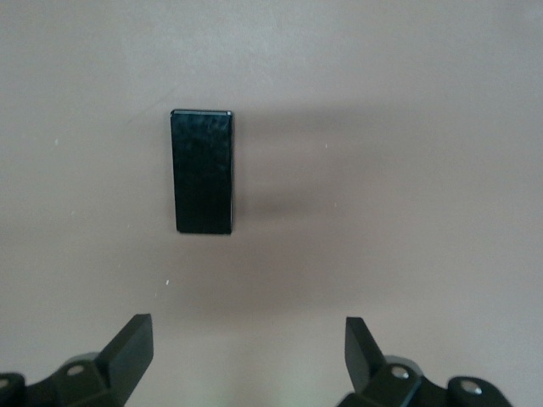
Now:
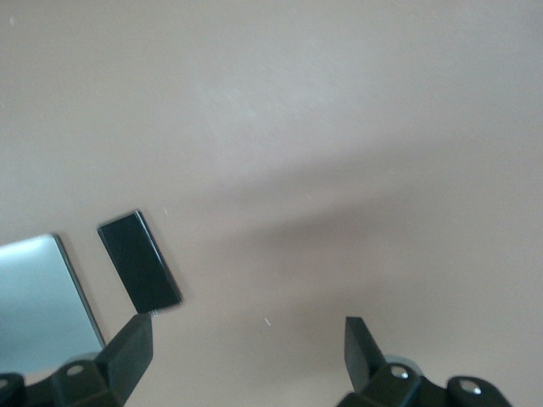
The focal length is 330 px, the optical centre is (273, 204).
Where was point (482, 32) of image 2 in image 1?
[456, 9]
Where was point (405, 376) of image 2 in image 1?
on the gripper
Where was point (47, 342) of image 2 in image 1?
out of view
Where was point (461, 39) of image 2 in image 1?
[434, 11]
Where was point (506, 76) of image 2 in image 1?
[466, 67]
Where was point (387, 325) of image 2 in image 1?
[292, 301]
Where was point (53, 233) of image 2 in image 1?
out of view
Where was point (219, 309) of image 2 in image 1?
[114, 262]
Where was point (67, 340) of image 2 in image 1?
out of view
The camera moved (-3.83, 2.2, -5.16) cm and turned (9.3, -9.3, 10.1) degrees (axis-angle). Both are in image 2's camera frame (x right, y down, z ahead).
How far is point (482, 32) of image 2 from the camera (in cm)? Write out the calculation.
Match in image 1: (456, 9)
Lens distortion: small
With the camera's turn undone = (456, 9) rotated by (-9.3, 9.3, -10.1) degrees = (478, 28)
Shift in x = 478 - 482 = -4 px, too small to triangulate
Estimated depth ≈ 40.6 cm
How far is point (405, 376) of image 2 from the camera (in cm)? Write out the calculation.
Match in image 1: it moves with the camera, so can't triangulate
Estimated depth ≈ 10.1 cm
